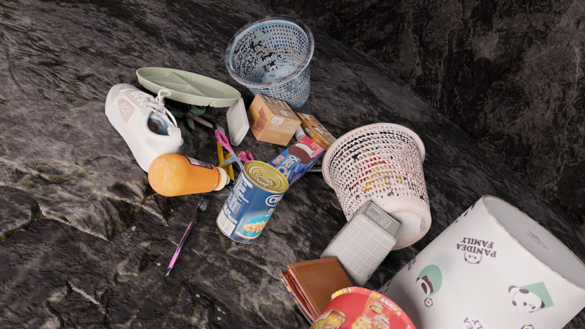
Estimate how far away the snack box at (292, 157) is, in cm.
85.9
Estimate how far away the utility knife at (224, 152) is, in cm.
84.2
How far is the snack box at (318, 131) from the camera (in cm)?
120.8
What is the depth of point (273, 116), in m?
0.988
